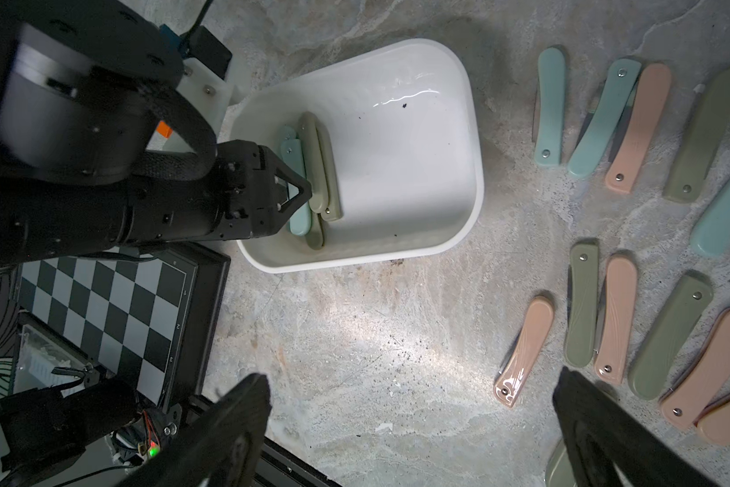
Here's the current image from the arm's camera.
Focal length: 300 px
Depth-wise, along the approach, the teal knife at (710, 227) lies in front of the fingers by 0.14 m.
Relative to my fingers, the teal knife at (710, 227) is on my right.
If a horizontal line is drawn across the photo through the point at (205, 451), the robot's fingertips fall above it.
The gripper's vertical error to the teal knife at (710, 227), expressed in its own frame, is 0.02 m down.
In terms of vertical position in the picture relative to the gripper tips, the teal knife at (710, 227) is further up.
